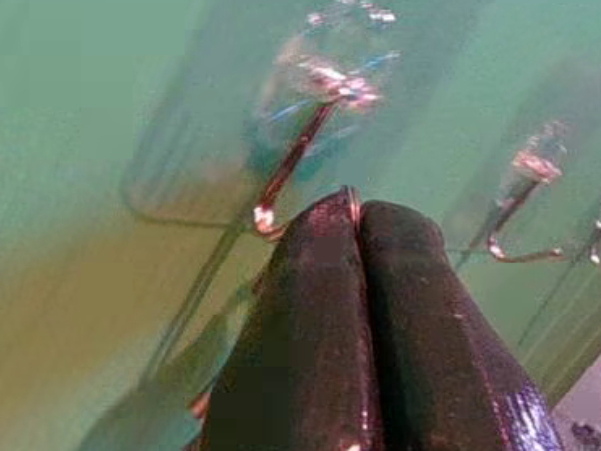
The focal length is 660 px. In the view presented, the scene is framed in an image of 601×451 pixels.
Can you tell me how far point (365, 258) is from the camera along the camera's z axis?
0.091 metres

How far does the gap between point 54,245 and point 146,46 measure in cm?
3.1

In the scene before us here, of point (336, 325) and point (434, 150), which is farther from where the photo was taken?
point (434, 150)

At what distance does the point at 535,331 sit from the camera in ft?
0.962

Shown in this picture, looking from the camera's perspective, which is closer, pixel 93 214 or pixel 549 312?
pixel 93 214

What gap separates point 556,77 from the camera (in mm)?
160

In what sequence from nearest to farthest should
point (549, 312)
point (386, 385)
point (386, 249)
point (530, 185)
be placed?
point (386, 385), point (386, 249), point (530, 185), point (549, 312)

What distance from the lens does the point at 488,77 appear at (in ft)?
0.453

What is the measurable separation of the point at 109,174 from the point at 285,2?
3.5cm

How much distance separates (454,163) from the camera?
15.1cm

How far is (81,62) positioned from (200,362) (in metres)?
0.070

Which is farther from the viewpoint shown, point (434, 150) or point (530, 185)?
point (530, 185)

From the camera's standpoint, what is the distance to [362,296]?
76 millimetres

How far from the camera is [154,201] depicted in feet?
0.326

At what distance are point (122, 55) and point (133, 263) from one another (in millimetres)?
35

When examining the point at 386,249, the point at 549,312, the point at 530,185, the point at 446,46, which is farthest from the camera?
the point at 549,312

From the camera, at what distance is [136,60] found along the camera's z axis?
84mm

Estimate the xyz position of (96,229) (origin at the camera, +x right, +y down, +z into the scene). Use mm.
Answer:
(-30, 1, 96)

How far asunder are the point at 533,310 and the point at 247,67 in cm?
21.1

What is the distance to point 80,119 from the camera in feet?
0.275

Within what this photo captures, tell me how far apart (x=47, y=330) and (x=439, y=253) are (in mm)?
60

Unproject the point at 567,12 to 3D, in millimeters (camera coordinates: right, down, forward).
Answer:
(59, -47, 145)

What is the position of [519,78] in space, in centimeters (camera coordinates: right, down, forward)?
(4.9, -3.3, 14.8)
